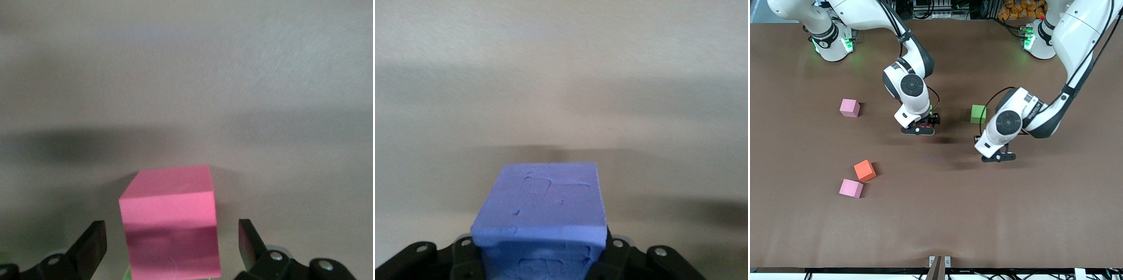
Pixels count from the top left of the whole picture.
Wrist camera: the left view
How far are the gripper fingertips from the red block at column 169, row 224?
[1] 3.0cm [2] 0.3cm [3] 1.4cm [4] 0.6cm
Answer: 1
